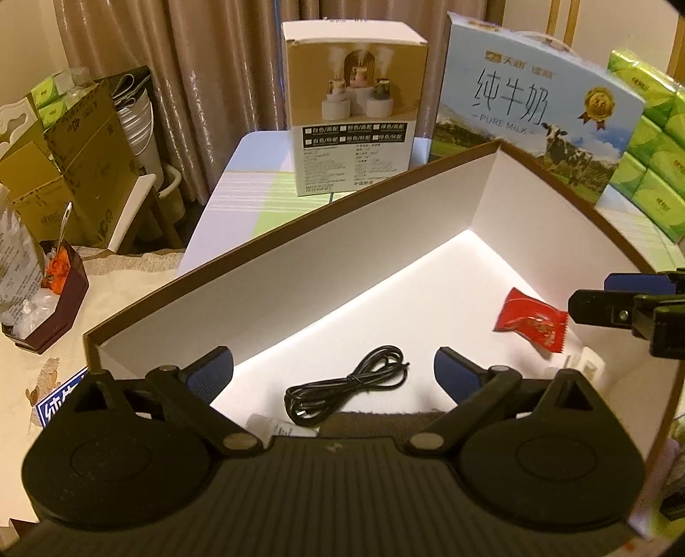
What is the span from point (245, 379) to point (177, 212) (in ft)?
4.148

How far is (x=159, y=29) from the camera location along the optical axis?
775 mm

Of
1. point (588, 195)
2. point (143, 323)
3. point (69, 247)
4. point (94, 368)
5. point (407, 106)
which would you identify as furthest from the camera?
point (69, 247)

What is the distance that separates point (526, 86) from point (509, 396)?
343mm

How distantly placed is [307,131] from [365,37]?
0.107 m

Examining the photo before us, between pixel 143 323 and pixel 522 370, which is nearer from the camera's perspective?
pixel 143 323

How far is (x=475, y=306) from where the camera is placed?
0.873 feet

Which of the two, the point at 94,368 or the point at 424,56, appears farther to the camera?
the point at 424,56

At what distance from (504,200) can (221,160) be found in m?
1.307

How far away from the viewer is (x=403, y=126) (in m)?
0.296

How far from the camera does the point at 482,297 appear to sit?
10.68 inches

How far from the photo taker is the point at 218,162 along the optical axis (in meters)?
1.301

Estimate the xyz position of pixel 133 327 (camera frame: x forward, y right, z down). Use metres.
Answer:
(0.141, -0.105, 0.029)

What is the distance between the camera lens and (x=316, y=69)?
0.235 metres

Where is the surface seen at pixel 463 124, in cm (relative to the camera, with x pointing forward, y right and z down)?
(32.8, 15.2, -17.5)

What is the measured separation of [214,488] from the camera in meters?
0.044

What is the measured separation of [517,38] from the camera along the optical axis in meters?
0.234

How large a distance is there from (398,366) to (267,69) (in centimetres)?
117.9

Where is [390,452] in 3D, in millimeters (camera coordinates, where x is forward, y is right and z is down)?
(57, 11, 37)

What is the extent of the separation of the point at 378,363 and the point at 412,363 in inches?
1.09

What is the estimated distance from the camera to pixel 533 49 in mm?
226

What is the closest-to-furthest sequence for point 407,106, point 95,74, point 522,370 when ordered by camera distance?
point 522,370
point 407,106
point 95,74

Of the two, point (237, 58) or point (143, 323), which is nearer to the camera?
point (143, 323)
